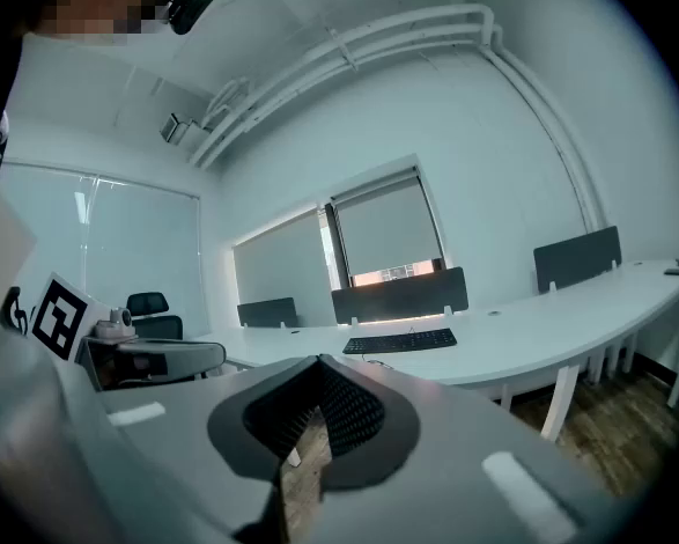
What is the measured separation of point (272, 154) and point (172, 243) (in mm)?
1363

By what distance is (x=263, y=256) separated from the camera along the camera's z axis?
1.680 meters

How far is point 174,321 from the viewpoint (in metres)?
1.035

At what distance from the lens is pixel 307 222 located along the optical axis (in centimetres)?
146.2

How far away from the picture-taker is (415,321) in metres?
0.924

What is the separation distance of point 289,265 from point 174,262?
120.5 centimetres

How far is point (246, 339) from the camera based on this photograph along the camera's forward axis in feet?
3.671

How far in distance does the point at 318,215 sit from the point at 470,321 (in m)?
1.272

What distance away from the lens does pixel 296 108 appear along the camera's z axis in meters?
1.372

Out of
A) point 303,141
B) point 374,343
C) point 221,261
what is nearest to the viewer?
point 374,343

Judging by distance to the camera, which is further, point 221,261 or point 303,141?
point 221,261

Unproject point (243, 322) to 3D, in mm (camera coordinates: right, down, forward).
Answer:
(-966, 514, 1588)

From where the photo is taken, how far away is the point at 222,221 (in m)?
1.784

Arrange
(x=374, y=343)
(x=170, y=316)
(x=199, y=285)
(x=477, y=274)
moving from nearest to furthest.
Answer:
(x=374, y=343), (x=477, y=274), (x=170, y=316), (x=199, y=285)

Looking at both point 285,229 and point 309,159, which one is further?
point 285,229

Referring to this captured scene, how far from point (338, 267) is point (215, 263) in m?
1.421

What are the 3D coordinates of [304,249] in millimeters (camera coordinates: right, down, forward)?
(-296, -194, 1469)

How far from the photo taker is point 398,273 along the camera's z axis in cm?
129.3

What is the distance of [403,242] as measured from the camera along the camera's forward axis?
3.978 feet

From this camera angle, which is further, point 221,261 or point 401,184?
point 221,261

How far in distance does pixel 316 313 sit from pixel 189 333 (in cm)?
129.1

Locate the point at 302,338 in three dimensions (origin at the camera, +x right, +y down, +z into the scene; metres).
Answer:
(-0.221, 0.404, 1.007)

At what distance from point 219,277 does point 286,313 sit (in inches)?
41.25
